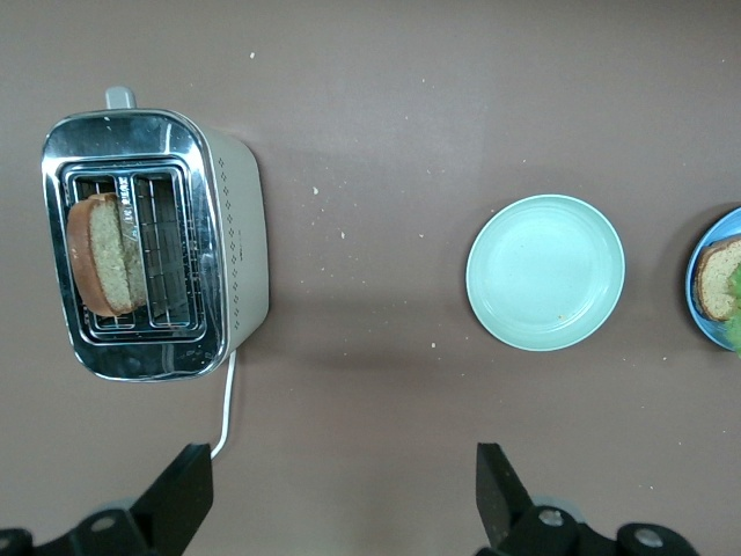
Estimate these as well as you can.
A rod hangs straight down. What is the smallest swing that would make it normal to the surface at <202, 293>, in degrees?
3
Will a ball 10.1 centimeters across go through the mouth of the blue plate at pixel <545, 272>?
yes
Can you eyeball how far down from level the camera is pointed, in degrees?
81
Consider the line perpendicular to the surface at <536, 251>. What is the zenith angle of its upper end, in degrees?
1
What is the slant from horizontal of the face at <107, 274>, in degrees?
88
